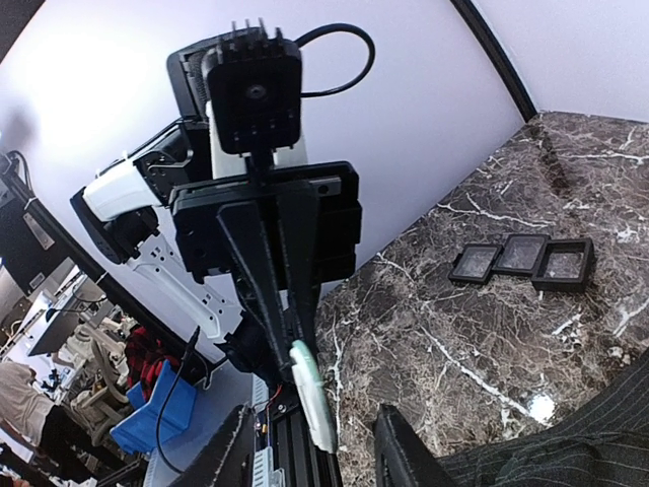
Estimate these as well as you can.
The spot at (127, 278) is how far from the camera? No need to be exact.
0.73 m
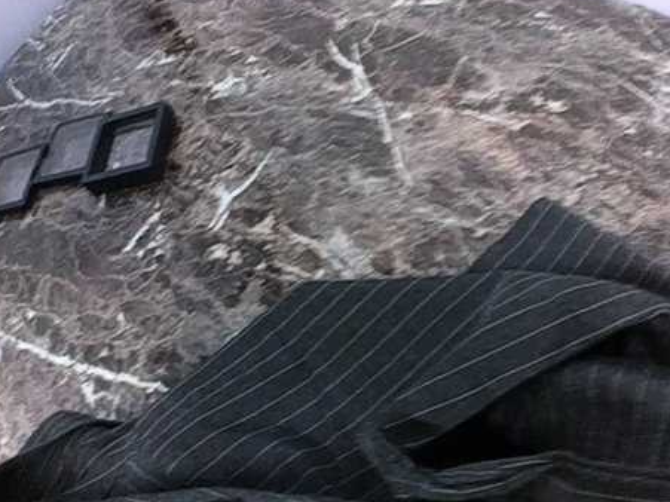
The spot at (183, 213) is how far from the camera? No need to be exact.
0.36 m
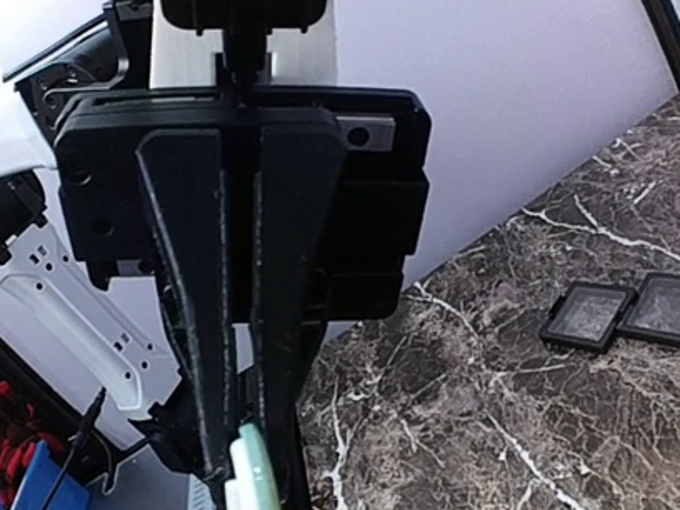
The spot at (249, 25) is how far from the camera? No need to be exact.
0.12 m
